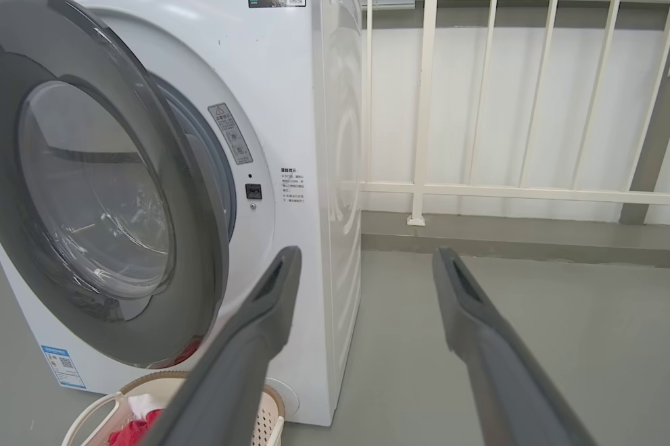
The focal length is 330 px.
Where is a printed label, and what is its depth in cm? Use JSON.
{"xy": [220, 112], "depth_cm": 43.4}
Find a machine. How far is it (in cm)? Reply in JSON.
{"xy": [172, 154], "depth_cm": 32.1}
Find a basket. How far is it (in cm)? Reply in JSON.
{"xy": [159, 384], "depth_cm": 55.0}
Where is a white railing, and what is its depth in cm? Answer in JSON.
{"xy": [568, 194], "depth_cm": 118.0}
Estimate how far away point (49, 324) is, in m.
0.596
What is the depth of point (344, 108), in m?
0.551
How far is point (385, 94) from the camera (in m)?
1.192
